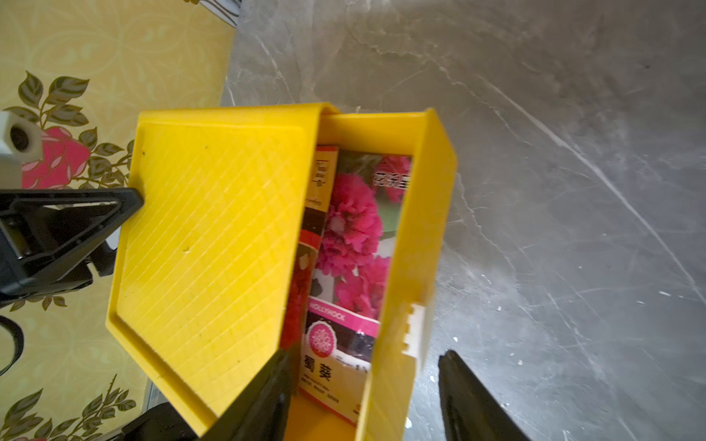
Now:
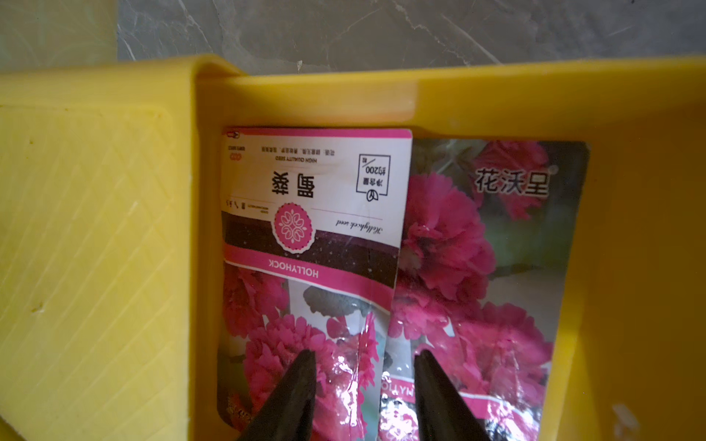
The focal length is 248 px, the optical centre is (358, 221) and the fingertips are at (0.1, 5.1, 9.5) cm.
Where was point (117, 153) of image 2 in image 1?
[262, 153]
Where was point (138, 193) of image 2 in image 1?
[271, 175]
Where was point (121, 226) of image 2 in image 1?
[256, 195]
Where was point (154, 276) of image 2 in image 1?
[273, 224]
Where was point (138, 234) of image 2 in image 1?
[266, 199]
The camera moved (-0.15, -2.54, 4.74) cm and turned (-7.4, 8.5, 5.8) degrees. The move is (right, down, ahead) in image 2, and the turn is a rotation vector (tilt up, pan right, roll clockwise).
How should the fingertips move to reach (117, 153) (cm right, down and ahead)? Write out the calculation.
Match in image 1: (262, 153)
Lens distortion: small
Corrected for the turn = (262, 153) rotated by (7.4, -8.5, -5.8) degrees = (202, 124)
Disparity in x = 202 - 117 = 85 px
Pixels from centre = 202 - 358 = -156 px
Depth = (focal length * move right - pixels from centre * move ahead) / disparity = (248 * (-0.15) - (-156) * 4.74) / 85 = (-37.2 - (-739.44)) / 85 = 702.24 / 85 = 8.3 cm
Right of the camera ~ -8.1 cm
Down from the camera ~ -2.1 cm
From the fingertips = (right, down, depth) - fingertips = (-8.1, -2.1, 8.3) - (0.1, 5.1, 9.5) = (-8.2, -7.2, -1.2) cm
Is that point where the fingertips would close? no
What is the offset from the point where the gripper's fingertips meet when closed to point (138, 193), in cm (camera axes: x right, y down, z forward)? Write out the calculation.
Match in image 1: (271, 175)
Lens distortion: small
Corrected for the turn = (271, 175) rotated by (7.4, -8.5, -5.8) degrees = (217, 148)
Disparity in x = 217 - 138 = 79 px
Pixels from centre = 217 - 358 = -141 px
Depth = (focal length * move right - pixels from centre * move ahead) / disparity = (248 * (-0.15) - (-141) * 4.74) / 79 = (-37.2 - (-668.34)) / 79 = 631.14 / 79 = 8.0 cm
Right of the camera = (x - centre x) * depth / focal length = (138 - 358) * 8.0 / 248 = -7.1 cm
Down from the camera = (y - centre y) * depth / focal length = (193 - 221) * 8.0 / 248 = -0.9 cm
From the fingertips = (right, down, depth) - fingertips = (-7.1, -0.9, 8.0) - (0.1, 5.1, 9.5) = (-7.2, -6.0, -1.5) cm
Is that point where the fingertips would close? no
